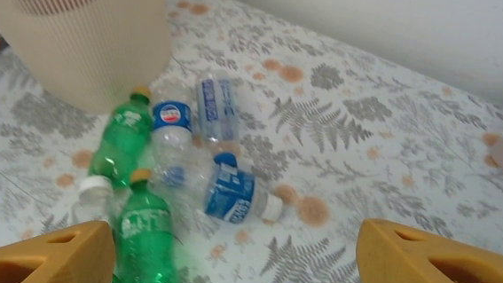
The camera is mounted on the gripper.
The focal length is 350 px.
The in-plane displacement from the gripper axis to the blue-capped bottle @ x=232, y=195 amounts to 0.1 centimeters to the left and 19.1 centimeters down.
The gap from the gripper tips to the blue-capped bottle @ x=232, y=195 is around 31.1 centimeters.
